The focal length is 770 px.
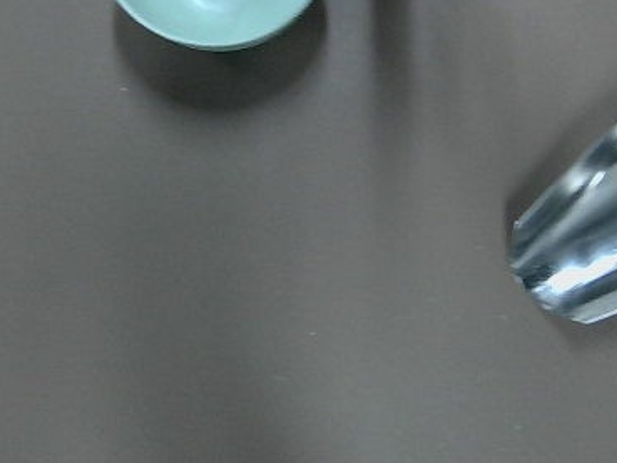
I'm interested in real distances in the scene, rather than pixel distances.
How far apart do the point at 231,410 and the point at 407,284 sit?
12.7cm

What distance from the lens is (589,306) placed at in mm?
445

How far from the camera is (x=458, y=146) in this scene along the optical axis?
47.2 cm

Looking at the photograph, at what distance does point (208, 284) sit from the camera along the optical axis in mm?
469

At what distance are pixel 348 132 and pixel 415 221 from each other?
0.07 metres

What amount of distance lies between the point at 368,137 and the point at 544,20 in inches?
5.30

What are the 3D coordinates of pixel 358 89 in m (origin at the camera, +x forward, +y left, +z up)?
(0.476, -0.031, 0.089)

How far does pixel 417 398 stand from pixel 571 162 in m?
0.17

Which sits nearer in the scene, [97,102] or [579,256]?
[579,256]

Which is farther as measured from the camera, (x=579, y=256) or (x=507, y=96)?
(x=507, y=96)

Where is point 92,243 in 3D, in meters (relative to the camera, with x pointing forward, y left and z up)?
(0.473, 0.131, -0.007)

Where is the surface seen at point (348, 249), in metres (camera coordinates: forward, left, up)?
(0.469, -0.024, -0.011)

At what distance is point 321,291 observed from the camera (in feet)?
1.53

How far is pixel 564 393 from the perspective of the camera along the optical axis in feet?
1.51

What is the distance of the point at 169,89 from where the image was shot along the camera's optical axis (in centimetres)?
47.9

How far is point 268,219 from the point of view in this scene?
0.47m

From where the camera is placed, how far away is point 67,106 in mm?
480

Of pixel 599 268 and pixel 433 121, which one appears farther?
pixel 433 121

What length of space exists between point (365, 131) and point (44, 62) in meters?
0.21

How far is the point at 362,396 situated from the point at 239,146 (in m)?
0.17

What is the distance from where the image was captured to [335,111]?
47.6cm
